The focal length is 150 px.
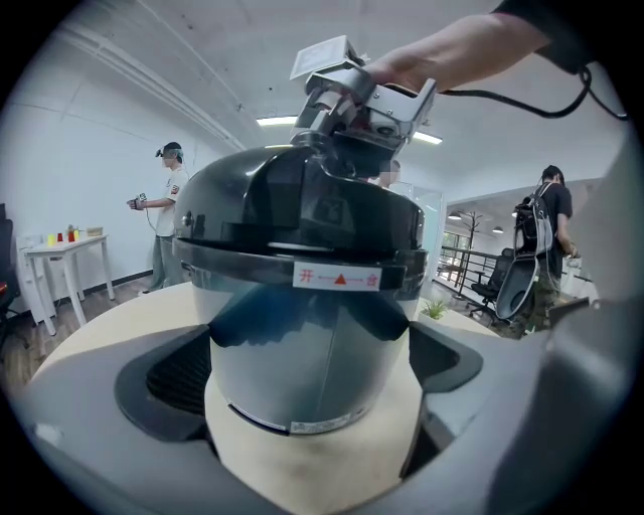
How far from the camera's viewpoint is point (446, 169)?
310.1 centimetres

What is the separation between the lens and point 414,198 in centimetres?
339.0

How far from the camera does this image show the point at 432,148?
3015mm

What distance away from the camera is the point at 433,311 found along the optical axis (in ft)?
0.996

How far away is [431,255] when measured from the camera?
362.0 cm

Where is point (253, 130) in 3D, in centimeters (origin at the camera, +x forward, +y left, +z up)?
(308.4, 169.8, 324.9)

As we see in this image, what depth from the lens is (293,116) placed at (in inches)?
82.77

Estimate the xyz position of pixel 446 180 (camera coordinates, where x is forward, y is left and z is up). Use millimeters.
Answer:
(3178, -3492, 2055)

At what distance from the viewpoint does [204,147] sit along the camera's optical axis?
7.790 ft

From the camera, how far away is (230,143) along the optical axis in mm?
2683

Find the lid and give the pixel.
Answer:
[293, 217]
